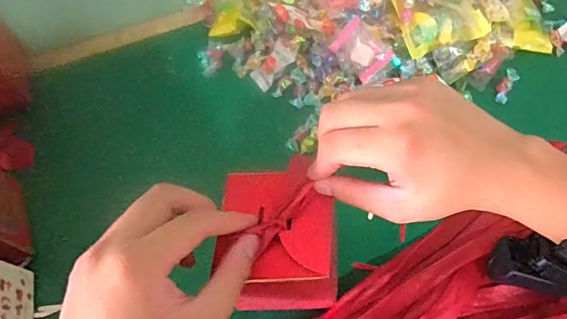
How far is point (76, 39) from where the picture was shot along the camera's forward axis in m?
0.569

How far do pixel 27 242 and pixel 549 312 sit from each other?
1.433 feet

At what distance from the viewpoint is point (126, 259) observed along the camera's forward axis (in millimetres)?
247

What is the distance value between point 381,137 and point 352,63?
0.209m

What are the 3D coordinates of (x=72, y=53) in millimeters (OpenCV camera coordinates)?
(-242, -124, 570)

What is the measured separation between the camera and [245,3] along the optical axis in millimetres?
517

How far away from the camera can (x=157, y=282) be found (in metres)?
0.248

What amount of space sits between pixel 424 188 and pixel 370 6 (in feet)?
0.859

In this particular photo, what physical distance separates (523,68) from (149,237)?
408 millimetres

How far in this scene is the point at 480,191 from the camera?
0.869 feet

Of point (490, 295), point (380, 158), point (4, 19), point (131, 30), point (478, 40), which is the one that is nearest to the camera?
point (380, 158)

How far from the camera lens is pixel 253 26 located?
514 millimetres

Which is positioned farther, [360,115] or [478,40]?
[478,40]

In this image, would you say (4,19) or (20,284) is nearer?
(20,284)

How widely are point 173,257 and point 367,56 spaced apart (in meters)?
0.277

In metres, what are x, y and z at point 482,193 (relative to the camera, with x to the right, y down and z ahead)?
(0.126, 0.022, 0.265)

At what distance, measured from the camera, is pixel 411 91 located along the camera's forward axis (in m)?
0.263

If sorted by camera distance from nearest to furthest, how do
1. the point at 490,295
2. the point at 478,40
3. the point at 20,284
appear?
1. the point at 490,295
2. the point at 20,284
3. the point at 478,40

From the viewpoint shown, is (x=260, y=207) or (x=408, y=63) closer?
(x=260, y=207)

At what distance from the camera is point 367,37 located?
43.3 cm

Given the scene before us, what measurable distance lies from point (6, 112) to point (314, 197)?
32.7 centimetres

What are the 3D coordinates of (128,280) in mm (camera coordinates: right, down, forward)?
(-76, 61, 241)

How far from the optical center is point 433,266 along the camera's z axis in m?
0.328
